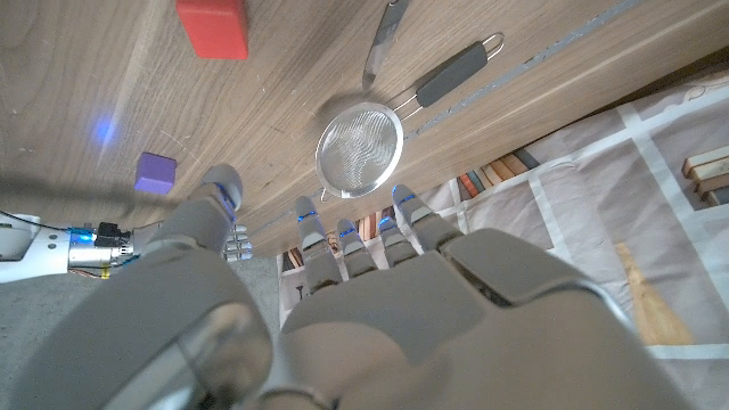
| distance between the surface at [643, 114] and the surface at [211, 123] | 26.3 inches |
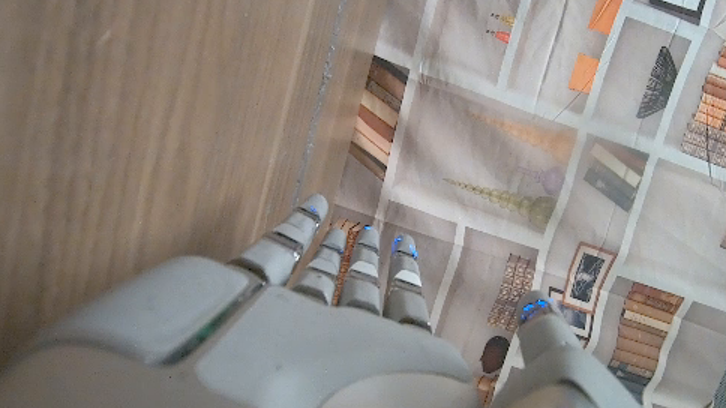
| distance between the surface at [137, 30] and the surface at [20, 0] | 1.2 inches |
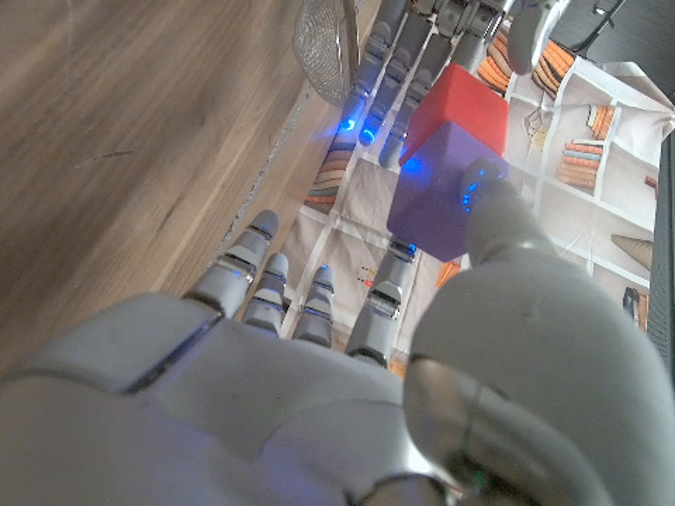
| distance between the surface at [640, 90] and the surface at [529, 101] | 13.9 inches |
